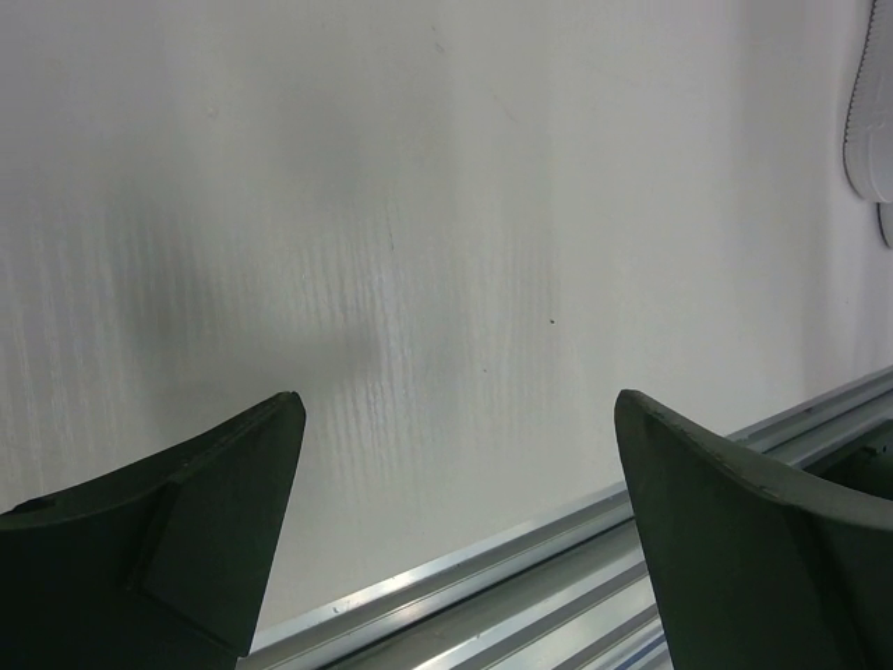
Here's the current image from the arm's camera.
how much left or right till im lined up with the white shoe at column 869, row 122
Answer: Right by 286 millimeters.
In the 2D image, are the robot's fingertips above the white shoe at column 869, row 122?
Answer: No.
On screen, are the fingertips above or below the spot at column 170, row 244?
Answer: Below.
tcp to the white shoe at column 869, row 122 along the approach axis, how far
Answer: 277 millimeters.
